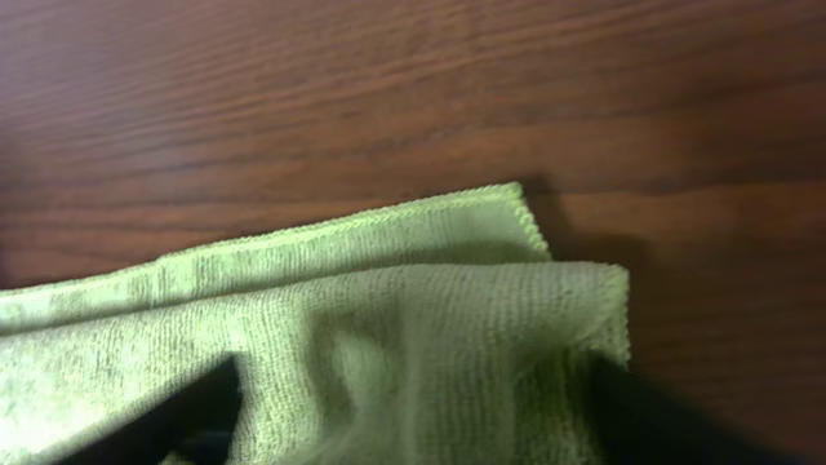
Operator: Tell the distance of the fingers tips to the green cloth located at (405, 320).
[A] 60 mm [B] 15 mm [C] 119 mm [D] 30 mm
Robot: B
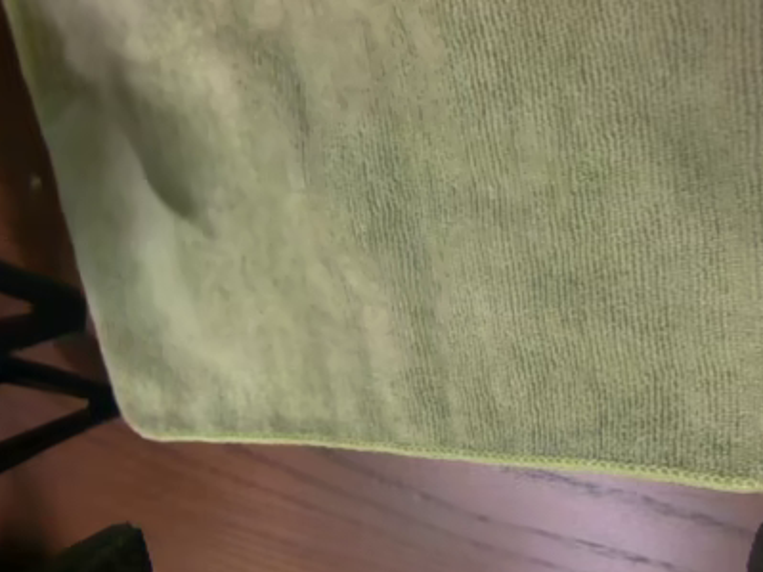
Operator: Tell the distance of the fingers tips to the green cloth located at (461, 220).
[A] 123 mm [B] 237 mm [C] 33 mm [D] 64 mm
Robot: A
